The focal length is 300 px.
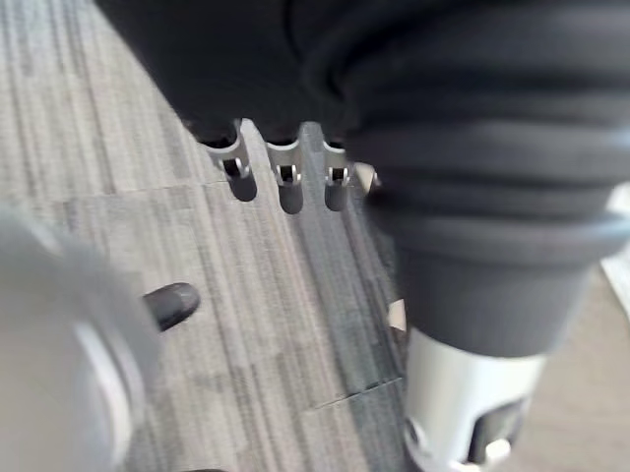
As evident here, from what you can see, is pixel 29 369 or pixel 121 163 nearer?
pixel 29 369

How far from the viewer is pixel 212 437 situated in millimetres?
491

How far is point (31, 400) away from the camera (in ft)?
0.49

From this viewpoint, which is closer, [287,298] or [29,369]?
[29,369]

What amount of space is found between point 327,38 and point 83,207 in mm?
597

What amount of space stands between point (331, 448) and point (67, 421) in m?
0.51

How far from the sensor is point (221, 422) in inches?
19.66

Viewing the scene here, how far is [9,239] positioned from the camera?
0.16 m

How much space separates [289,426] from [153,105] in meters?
0.64

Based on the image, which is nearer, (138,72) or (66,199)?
(66,199)

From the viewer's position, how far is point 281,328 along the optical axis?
56.4 centimetres

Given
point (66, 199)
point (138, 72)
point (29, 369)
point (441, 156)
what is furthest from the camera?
point (138, 72)

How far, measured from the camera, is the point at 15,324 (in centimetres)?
15.1

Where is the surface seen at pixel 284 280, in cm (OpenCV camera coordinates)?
(-7.7, 6.9, 58.5)

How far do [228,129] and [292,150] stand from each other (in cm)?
3.9

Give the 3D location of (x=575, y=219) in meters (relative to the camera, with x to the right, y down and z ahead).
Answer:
(0.036, -0.004, 0.043)

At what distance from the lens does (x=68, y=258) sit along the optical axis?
7.39 inches

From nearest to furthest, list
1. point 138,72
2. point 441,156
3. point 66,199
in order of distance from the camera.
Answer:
1. point 441,156
2. point 66,199
3. point 138,72

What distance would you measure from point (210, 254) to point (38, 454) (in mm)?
415

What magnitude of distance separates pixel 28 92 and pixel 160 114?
20.5 cm

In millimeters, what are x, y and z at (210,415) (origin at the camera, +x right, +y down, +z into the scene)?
(-189, 282, 496)

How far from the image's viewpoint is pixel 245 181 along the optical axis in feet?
0.55

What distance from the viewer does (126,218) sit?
1.675ft
